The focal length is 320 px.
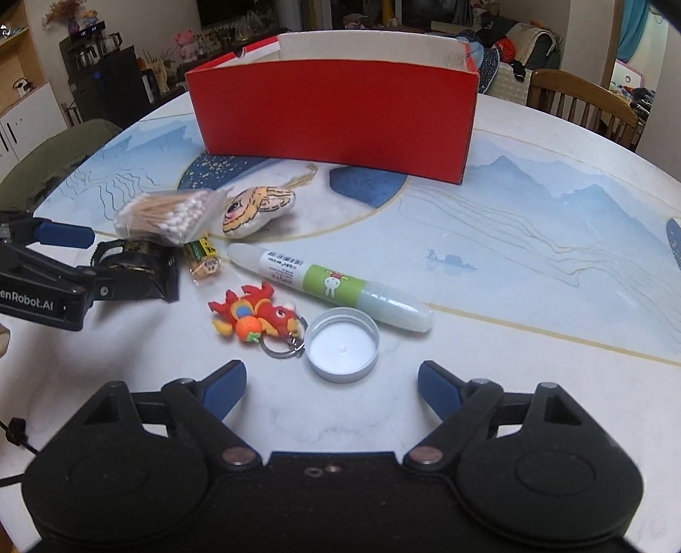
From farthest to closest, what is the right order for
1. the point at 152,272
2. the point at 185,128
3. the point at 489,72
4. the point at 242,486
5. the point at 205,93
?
1. the point at 489,72
2. the point at 185,128
3. the point at 205,93
4. the point at 152,272
5. the point at 242,486

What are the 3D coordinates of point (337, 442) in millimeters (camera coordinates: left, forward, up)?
(-1, 145, -76)

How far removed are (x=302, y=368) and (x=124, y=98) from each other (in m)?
2.52

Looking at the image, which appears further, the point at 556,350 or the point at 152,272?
the point at 152,272

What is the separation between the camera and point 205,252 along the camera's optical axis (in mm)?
209

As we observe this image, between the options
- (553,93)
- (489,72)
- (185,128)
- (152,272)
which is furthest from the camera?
(489,72)

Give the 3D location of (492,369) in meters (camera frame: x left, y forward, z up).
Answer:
(-0.090, 0.162, -0.045)

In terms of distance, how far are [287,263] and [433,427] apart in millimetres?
127

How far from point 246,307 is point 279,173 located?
0.17m

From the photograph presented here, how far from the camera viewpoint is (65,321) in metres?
0.12

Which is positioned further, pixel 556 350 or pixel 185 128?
pixel 185 128

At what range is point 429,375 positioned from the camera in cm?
12.4

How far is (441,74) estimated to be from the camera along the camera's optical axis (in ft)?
0.61

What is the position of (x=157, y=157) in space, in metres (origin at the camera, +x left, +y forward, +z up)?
(0.240, 0.356, 0.181)

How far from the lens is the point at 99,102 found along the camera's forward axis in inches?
56.65

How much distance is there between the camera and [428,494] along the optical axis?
0.150 ft

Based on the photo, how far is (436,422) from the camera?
14.7 cm

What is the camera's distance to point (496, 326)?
178 mm

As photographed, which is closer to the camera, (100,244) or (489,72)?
(100,244)

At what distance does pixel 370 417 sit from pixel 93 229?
13.29 inches

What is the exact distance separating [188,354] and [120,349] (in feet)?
0.19

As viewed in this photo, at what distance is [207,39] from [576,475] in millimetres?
3930

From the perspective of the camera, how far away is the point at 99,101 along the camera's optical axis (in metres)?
1.43
